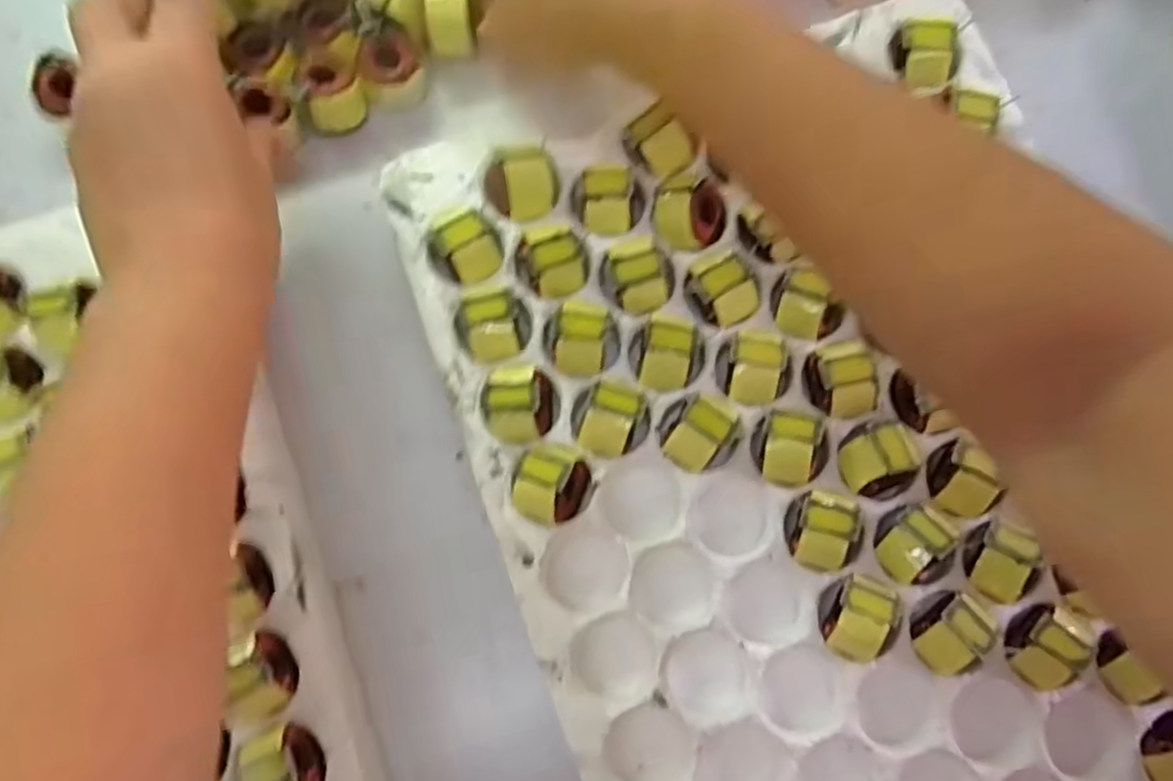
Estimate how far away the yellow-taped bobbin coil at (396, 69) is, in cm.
36.5
